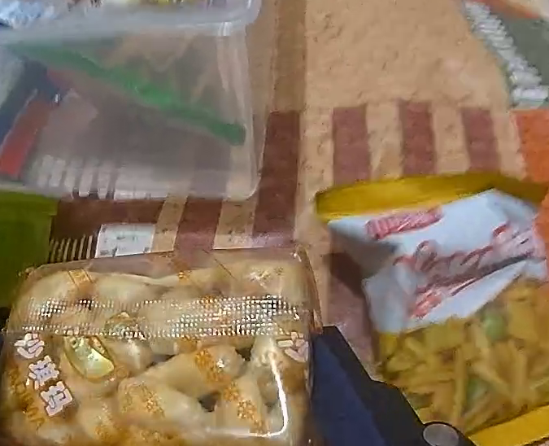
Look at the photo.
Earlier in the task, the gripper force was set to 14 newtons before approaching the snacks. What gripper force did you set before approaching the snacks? I set the gripper force to 14 newtons.
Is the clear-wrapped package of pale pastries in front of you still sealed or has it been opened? It looks still sealed.
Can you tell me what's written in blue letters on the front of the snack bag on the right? The lettering is red, not blue.
Estimate the distance between the camera and the point at (x=538, y=284). 118mm
How far from the camera would you say the yellow-edged chips bag at (x=459, y=299) is? 117mm
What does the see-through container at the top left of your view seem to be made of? Clear plastic
